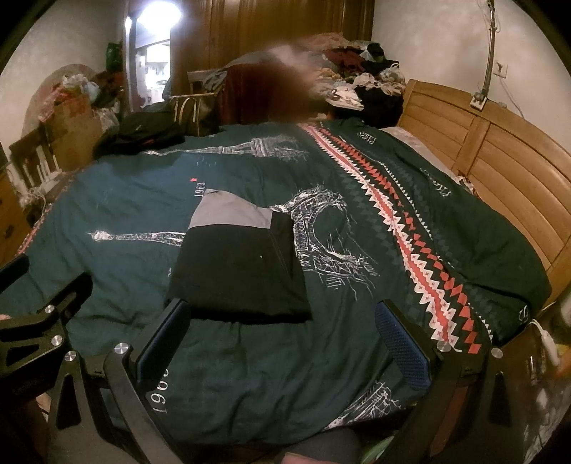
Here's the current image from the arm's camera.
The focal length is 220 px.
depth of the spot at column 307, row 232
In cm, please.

52.5 cm

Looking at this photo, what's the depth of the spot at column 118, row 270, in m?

0.393 m

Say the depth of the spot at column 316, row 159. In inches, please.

31.9 in

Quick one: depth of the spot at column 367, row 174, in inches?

28.3 in

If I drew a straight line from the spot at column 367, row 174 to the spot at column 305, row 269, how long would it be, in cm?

47.3 cm

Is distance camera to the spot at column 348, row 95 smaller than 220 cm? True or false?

true

